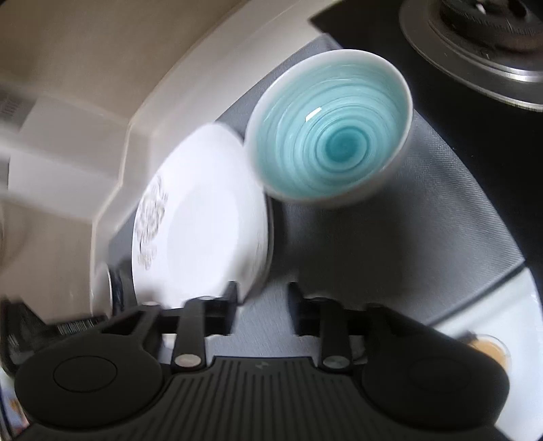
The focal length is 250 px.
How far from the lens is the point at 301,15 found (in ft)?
0.841

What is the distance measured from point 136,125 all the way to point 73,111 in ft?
0.450

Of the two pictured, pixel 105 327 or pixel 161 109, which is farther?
pixel 161 109

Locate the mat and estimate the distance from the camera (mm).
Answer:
(390,254), 148 mm

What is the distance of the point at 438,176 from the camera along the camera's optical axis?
133mm

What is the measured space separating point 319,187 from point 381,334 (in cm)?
13.7

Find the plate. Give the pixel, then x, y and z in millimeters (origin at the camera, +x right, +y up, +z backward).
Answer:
(200, 221), at (-65, 4, -268)

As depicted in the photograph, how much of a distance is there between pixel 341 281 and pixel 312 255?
30 millimetres

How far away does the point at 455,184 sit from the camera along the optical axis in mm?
125

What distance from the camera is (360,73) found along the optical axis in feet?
0.486

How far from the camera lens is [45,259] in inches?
12.93

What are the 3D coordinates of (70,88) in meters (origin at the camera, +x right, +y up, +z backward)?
(-0.346, 0.247, -0.306)

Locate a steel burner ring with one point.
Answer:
[475, 44]

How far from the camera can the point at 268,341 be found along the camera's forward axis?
19.2cm

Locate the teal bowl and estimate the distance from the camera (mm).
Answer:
[333, 142], 187 mm

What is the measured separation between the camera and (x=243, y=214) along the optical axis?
0.729ft

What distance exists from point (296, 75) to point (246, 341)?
0.744ft

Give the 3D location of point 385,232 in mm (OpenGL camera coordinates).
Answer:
(83, -5, -153)

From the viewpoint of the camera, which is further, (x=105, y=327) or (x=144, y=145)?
(x=144, y=145)

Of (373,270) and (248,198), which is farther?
(248,198)

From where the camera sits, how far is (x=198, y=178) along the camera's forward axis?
27.8 cm
